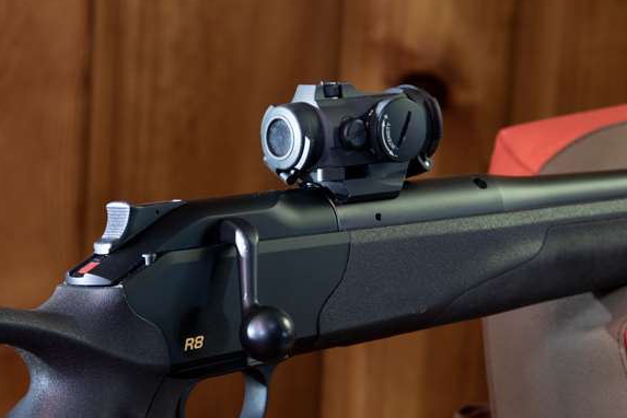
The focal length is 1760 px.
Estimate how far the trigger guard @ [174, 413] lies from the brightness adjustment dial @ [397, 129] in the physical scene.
approximately 13.4 cm

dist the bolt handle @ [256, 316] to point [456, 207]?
approximately 12.2 cm

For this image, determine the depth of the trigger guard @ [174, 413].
approximately 62.7 cm

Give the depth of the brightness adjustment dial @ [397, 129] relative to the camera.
approximately 65.3 cm

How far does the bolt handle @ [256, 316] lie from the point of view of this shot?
approximately 60.5 cm

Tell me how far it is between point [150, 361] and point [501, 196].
approximately 17.6 cm

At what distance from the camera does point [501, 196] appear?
approximately 70.4 cm

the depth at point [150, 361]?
approximately 60.9 cm

